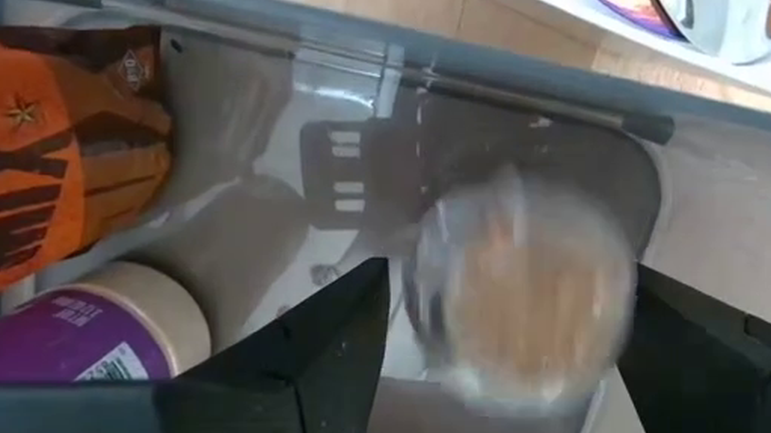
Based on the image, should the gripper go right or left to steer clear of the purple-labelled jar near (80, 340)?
Right.

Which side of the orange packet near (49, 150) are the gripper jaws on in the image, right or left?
Right.

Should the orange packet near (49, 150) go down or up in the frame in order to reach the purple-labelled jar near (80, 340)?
Down.

